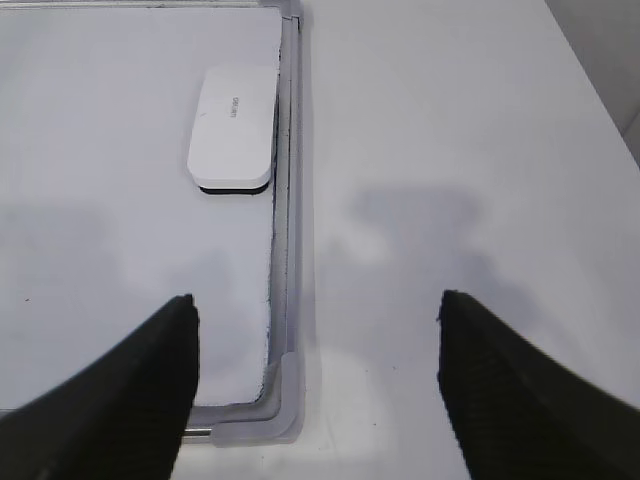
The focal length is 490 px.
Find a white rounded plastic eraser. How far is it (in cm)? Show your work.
Pixel: (232, 135)
Edge pixels: (194, 125), (272, 130)
Span in pixels = sqrt((272 - 194)^2 + (130 - 125)^2) = 78 px
Actual span: about 5.9 cm
Distance = focal length * actual span / span in pixels = 490 * 5.9 / 78 = 37.1 cm
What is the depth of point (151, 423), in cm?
9.1
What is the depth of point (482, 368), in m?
0.094
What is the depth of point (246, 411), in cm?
27.3
